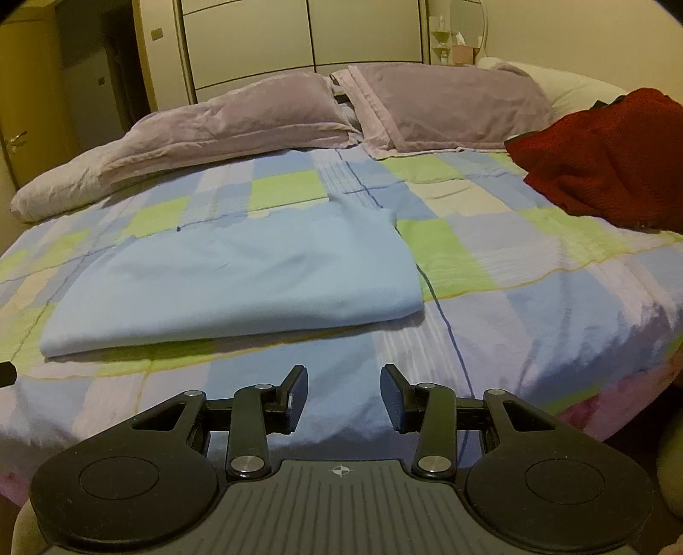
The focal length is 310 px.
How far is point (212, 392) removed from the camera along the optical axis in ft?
0.764

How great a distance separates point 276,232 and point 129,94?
11.896 feet

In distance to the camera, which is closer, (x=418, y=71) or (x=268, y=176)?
(x=268, y=176)

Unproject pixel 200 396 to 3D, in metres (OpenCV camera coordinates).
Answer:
(-0.040, 0.031, 0.086)

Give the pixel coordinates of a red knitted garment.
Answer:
(606, 158)

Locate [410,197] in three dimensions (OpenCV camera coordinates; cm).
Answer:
(12.7, -16.0, 50.0)

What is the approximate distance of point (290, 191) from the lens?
0.584 metres

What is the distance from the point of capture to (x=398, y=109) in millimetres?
721

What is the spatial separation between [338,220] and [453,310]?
22.1cm

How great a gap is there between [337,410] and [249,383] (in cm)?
7.4

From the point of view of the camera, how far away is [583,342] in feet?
0.714

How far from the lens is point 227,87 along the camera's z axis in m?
1.840

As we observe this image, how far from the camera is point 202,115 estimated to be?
0.746m

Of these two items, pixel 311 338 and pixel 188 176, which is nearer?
pixel 311 338

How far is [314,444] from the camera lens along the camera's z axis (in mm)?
203

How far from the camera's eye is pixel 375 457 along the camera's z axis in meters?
0.204

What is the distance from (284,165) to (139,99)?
3274 mm

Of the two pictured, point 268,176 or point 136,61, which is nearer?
point 268,176
